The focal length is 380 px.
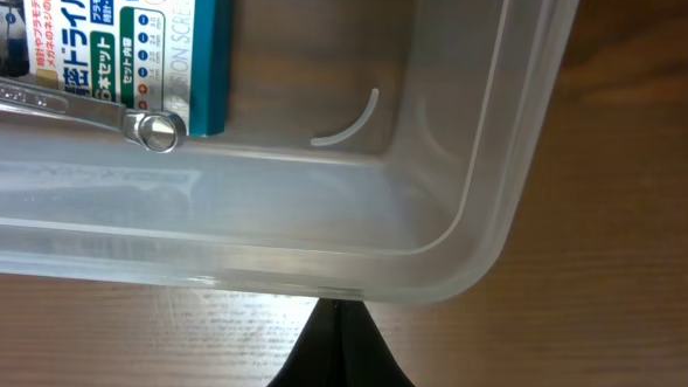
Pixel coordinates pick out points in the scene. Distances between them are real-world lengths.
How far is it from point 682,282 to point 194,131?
25.5 centimetres

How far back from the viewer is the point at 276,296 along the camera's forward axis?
0.200 metres

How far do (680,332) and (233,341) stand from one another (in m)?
0.244

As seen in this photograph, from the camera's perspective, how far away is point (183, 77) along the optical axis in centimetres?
14.6

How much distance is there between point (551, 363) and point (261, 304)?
0.541 ft

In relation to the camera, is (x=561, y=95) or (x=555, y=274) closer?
(x=561, y=95)

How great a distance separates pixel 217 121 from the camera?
16.4cm

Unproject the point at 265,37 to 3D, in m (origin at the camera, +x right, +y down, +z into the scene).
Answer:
(-0.035, -0.069, 0.166)

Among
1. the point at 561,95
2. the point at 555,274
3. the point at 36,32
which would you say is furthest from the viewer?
the point at 555,274

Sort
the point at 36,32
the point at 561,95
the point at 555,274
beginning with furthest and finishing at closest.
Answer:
the point at 555,274
the point at 561,95
the point at 36,32

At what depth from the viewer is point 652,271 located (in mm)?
202

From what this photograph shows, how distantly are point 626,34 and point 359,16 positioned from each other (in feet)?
0.392

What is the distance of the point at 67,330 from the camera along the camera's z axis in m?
0.203

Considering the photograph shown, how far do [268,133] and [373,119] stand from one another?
0.050 meters

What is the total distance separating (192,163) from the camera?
6.76 inches

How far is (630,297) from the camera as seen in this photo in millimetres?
206

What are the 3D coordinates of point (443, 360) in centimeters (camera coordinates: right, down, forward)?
(5.5, 9.3, 21.3)

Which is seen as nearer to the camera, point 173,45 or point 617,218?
point 173,45

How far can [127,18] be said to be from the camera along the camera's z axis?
139mm

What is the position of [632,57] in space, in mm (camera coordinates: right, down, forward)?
(130, -61, 172)

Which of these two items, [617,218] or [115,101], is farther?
[617,218]

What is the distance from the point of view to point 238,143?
0.178 m

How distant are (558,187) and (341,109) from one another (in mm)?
113
